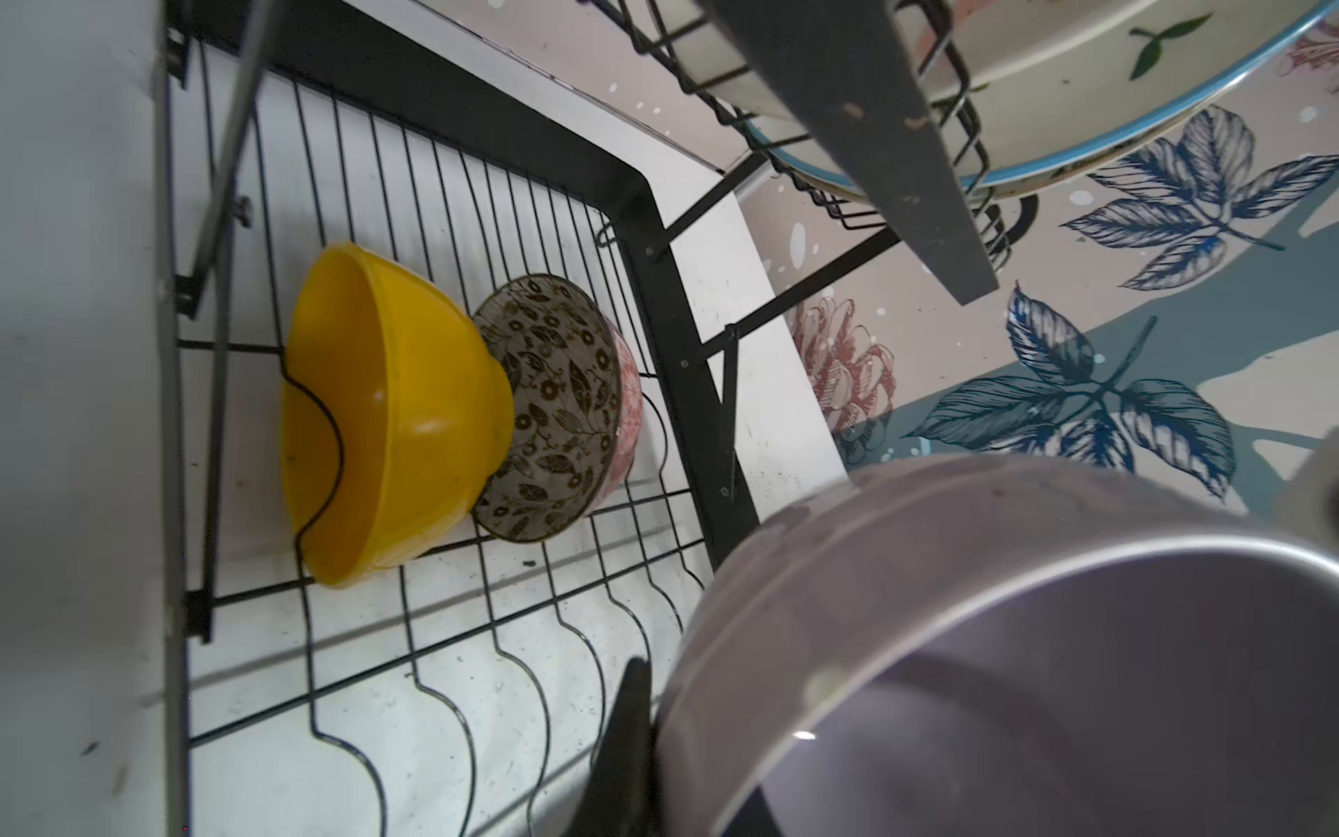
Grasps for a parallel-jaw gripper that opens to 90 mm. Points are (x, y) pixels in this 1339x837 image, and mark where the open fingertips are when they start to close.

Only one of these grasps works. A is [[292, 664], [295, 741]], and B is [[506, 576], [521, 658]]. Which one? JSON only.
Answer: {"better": "B", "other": "off_balance"}

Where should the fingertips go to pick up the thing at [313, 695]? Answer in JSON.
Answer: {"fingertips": [[499, 594], [509, 647]]}

